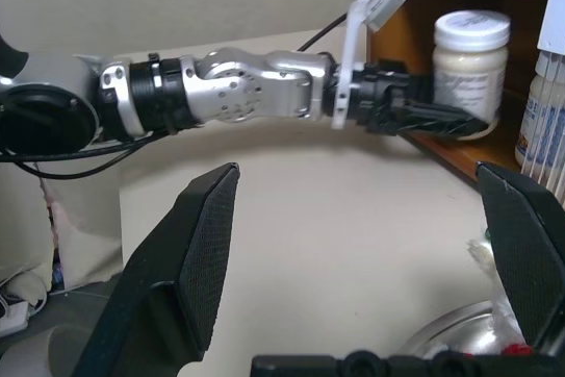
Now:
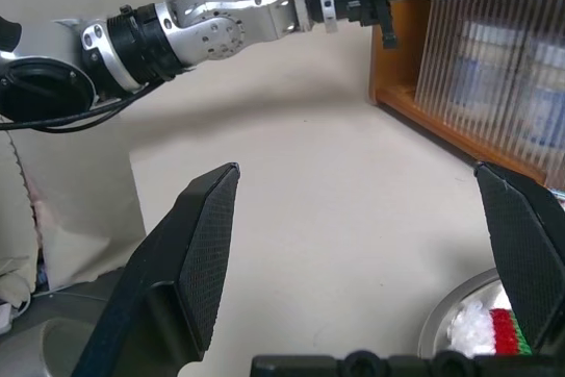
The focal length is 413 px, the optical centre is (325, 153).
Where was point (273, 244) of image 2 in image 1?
[248, 264]
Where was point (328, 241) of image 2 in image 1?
[306, 263]
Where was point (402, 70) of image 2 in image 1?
hidden
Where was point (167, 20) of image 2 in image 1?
moved
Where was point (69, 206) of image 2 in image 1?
[83, 208]
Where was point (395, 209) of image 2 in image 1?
[381, 230]
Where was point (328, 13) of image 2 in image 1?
moved
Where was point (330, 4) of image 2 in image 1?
moved
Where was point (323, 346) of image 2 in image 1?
out of view
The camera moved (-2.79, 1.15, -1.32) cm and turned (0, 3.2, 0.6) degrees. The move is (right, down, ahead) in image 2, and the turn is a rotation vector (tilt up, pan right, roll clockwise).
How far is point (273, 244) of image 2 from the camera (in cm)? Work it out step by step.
Match in image 1: (248, 264)
Lens distortion: small
Corrected for the turn = (248, 264) rotated by (0, -3.2, -0.6) degrees = (225, 266)
Parallax in x = 225 − 273 = -48 px
Pixels from centre = 225 − 325 = -100 px
Depth = (focal length × move right − pixels from centre × move ahead) ÷ parallax = (413 × (-2.79) − (-100) × (-1.32)) ÷ (-48) = (-1152.27 − 132) ÷ (-48) = -1284.27 ÷ (-48) = 26.8 cm
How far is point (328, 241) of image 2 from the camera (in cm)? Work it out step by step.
Match in image 1: (306, 263)
Lens distortion: small
Corrected for the turn = (306, 263) rotated by (0, -3.2, -0.6) degrees = (284, 264)
Parallax in x = 284 − 328 = -44 px
Pixels from centre = 284 − 325 = -41 px
Depth = (focal length × move right − pixels from centre × move ahead) ÷ parallax = (413 × (-2.79) − (-41) × (-1.32)) ÷ (-44) = (-1152.27 − 54.12) ÷ (-44) = -1206.39 ÷ (-44) = 27.4 cm
